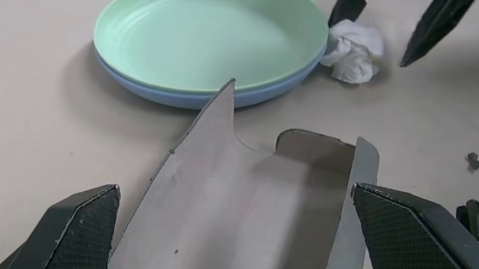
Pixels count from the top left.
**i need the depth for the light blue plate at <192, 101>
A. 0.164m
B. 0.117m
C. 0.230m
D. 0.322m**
C.

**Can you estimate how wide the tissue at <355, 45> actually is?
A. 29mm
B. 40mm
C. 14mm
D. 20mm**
B.

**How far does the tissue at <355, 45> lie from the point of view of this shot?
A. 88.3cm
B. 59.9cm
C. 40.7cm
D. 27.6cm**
D.

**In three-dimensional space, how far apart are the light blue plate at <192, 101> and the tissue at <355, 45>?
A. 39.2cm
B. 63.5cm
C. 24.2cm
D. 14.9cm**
D.

